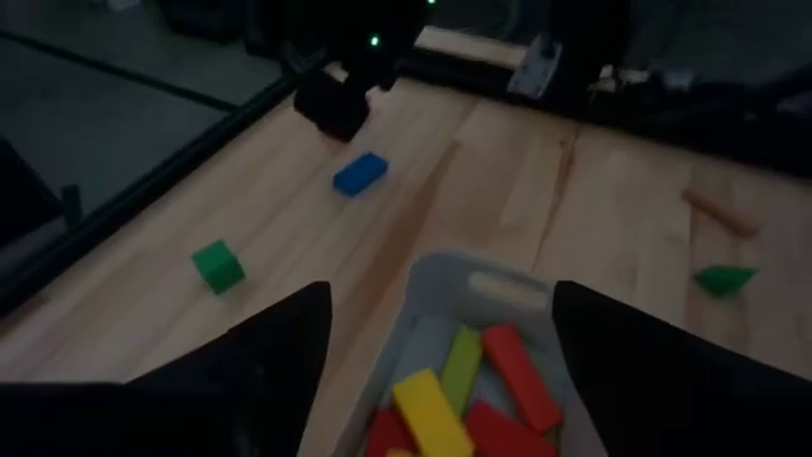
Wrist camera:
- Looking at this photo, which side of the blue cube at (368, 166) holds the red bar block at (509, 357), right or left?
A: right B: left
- A
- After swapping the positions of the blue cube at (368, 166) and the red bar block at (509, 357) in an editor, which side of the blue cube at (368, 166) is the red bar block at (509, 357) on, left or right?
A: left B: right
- A
